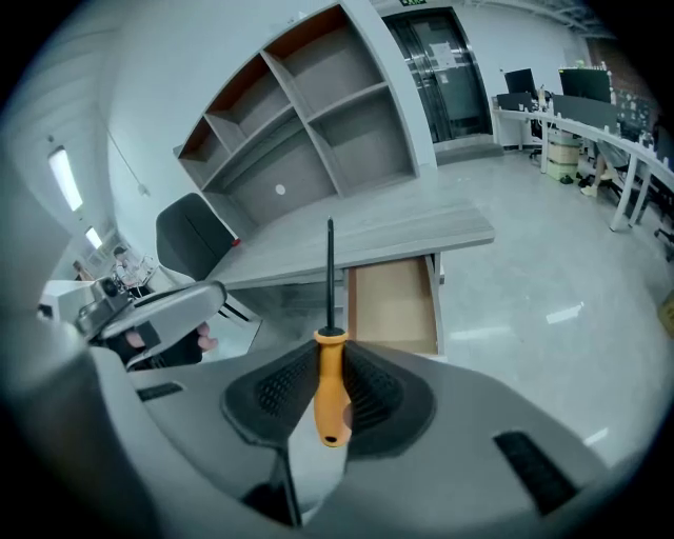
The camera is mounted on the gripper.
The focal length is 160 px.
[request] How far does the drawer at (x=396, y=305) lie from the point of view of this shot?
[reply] 35.0cm.
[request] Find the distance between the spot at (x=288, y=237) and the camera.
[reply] 50.9cm.
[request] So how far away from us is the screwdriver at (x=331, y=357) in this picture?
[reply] 10.4cm.
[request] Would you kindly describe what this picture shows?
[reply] A fisheye view of a bright office shows a gripper holding a tool in front of a grey desk with empty shelves and an open drawer, with other workstations in the background.
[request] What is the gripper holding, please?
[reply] A screwdriver with an orange-yellow handle.
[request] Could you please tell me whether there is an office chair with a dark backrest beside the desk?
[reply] Yes, there is a chair with a dark backrest on the left side of the desk.
